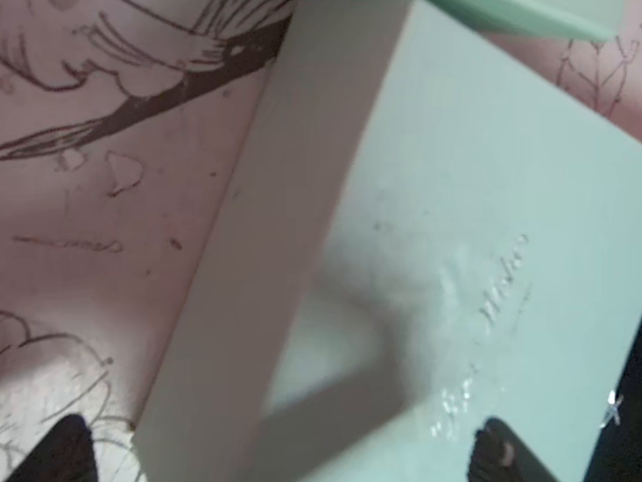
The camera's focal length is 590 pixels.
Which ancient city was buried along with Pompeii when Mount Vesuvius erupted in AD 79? Herculaneum was also buried by the eruption of Mount Vesuvius.
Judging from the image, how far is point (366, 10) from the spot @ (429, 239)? 3.8 cm
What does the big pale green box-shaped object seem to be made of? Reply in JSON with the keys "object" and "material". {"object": "pale green box", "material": "cardboard"}
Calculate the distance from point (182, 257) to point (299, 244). 3.5 cm
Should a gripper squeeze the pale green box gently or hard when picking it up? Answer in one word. Gently
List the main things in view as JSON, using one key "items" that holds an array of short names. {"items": ["pale green box", "part of another green object", "pink surface with line drawings", "dark gripper tips"]}
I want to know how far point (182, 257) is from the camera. 12.0 cm
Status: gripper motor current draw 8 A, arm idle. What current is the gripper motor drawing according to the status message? It is drawing 8 A.
